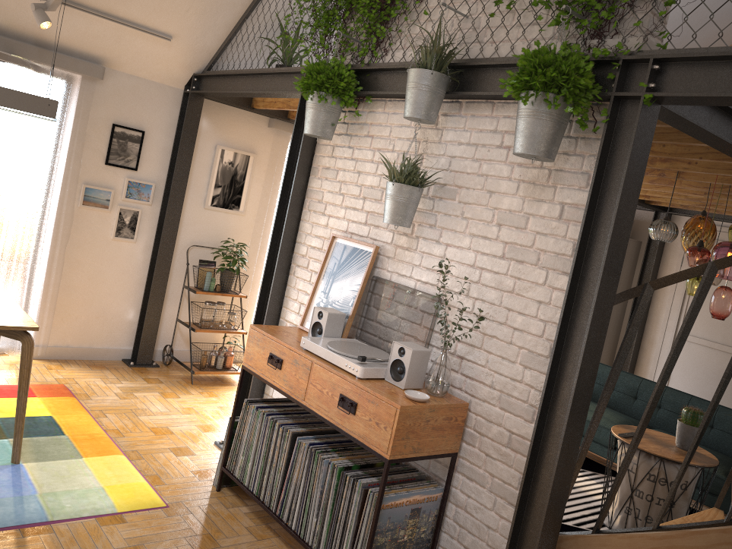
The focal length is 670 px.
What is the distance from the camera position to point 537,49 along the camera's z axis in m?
2.66

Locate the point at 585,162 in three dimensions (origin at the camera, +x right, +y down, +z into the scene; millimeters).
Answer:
(903, -463, 2744)

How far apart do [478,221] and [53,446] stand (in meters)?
2.72

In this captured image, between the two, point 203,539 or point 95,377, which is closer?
point 203,539

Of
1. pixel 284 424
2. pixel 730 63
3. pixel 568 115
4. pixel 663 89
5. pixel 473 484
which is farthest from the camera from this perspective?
pixel 284 424

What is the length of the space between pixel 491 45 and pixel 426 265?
1.11 meters

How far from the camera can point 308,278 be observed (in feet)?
13.6

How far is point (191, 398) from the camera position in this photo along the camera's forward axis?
17.3 feet

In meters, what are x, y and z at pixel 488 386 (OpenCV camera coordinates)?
(0.55, 0.50, 3.02)

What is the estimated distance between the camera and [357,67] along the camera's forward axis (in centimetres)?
383

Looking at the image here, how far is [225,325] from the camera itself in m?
5.97

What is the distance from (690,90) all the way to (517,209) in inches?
33.8

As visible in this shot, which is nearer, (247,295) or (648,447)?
(648,447)

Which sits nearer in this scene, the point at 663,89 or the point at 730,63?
the point at 730,63

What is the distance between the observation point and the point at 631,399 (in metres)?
5.90

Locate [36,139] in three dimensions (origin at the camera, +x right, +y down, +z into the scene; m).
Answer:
(-2.45, -1.01, 5.00)

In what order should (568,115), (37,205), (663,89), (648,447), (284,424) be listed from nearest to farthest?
1. (663,89)
2. (568,115)
3. (284,424)
4. (648,447)
5. (37,205)

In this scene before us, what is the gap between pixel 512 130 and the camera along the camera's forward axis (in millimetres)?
3048

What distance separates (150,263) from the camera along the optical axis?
18.9 feet

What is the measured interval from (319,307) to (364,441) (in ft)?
2.91

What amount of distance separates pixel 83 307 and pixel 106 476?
7.33 ft

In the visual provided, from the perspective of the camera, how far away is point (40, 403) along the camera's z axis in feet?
14.7

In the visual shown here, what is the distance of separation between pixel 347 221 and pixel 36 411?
235cm
